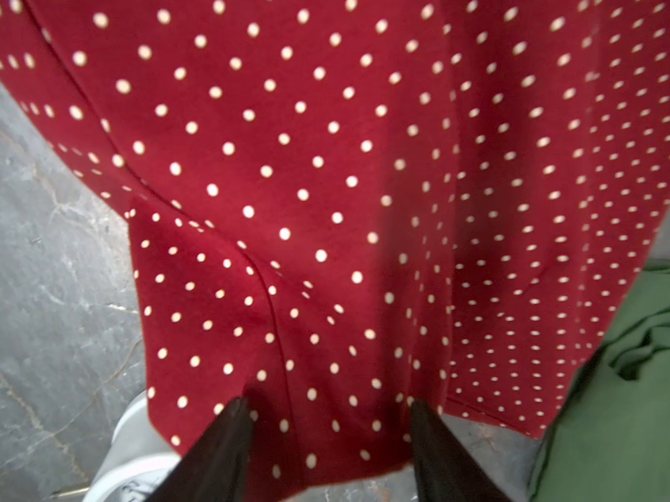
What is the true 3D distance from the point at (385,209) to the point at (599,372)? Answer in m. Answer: about 0.228 m
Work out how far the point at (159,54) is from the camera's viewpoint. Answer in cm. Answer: about 8.4 cm
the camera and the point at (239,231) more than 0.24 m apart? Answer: no
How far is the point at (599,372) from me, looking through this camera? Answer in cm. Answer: about 20.4 cm
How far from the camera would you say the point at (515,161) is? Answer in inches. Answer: about 4.9 in
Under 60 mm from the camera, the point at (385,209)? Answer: no
